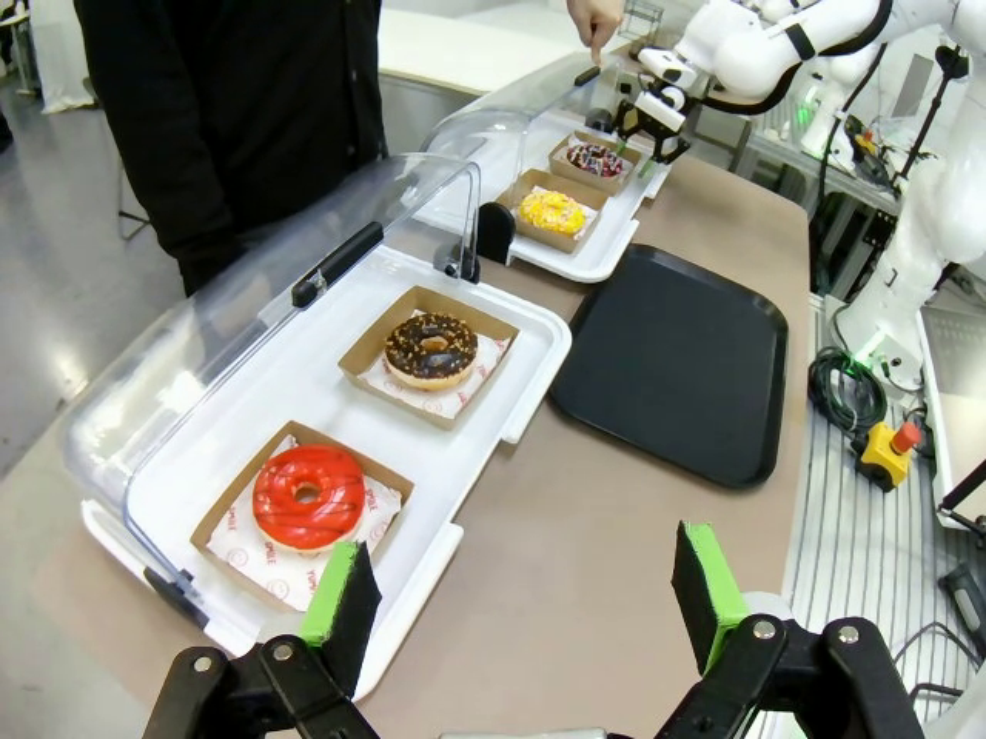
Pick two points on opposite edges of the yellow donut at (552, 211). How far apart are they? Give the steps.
Actual span ≈ 8.7 cm
Edge pixels: (521, 203), (584, 219)
Apparent span = √((584 − 521)² + (219 − 203)²) = 65 px
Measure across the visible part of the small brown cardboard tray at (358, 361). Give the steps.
Actual span ≈ 13.2 cm
Edge pixels: (372, 325), (488, 382)
Apparent span = √((488 − 372)² + (382 − 325)²) = 129 px
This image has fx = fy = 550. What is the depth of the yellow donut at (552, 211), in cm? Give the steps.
Distance from the camera = focal length × actual span ÷ apparent span = 550 × 8.7 ÷ 65 = 73.6 cm
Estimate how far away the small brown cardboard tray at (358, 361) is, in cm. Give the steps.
Distance from the camera = focal length × actual span ÷ apparent span = 550 × 13.2 ÷ 129 = 56.3 cm
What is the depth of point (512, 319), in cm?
60.2
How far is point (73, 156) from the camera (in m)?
2.152
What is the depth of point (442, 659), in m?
0.383
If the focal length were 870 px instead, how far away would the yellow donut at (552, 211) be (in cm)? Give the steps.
Distance from the camera = focal length × actual span ÷ apparent span = 870 × 8.7 ÷ 65 = 116.4 cm
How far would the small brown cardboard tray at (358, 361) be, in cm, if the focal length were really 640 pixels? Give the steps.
Distance from the camera = focal length × actual span ÷ apparent span = 640 × 13.2 ÷ 129 = 65.5 cm
